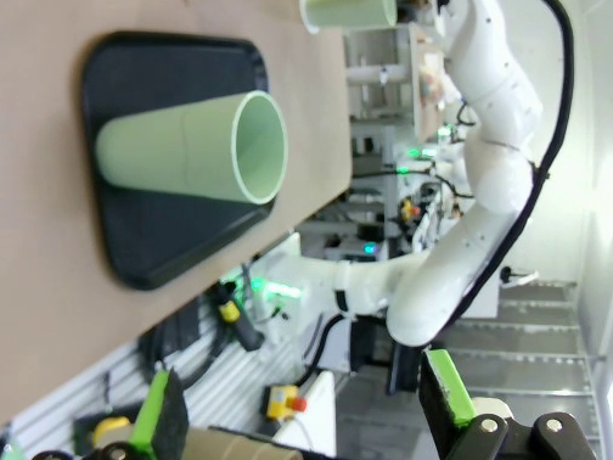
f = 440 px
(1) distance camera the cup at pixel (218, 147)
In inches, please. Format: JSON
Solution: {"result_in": 12.1}
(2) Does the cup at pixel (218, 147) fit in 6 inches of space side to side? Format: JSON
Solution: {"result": true}
